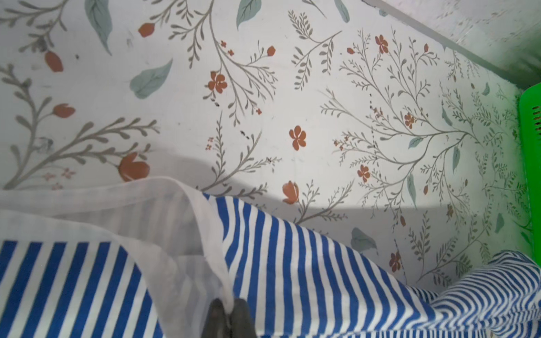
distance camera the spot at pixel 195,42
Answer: Around 14.1 centimetres
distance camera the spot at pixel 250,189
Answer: Around 14.7 centimetres
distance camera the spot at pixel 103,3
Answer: Around 11.7 centimetres
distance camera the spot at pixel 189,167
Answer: Around 12.9 centimetres
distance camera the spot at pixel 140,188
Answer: Around 11.4 centimetres
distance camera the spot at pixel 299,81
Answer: Around 18.0 centimetres
